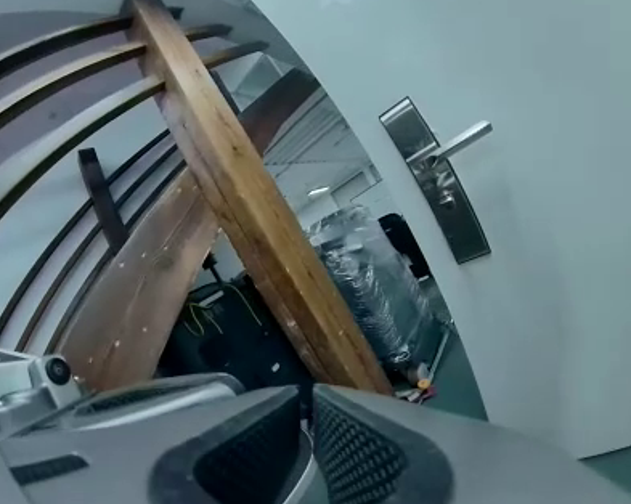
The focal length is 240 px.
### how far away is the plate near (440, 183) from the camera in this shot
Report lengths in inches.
It's about 16.8in away.

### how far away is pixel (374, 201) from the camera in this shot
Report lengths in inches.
It's about 185.3in away.

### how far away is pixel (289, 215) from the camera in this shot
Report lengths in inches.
It's about 27.8in away.

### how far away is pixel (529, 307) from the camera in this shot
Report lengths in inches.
It's about 15.8in away.

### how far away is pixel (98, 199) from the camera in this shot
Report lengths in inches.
It's about 56.6in away.

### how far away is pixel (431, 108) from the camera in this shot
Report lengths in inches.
It's about 15.4in away.

